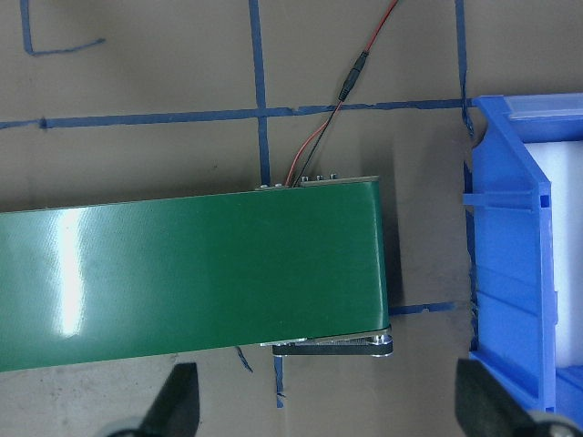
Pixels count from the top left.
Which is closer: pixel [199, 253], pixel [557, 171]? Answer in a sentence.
Pixel [199, 253] sits closer.

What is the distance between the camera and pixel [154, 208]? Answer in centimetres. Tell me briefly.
About 40 centimeters from the camera.

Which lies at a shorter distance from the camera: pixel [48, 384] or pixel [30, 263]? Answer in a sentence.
Pixel [30, 263] is nearer.

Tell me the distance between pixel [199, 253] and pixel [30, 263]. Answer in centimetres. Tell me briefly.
About 16 centimeters apart.

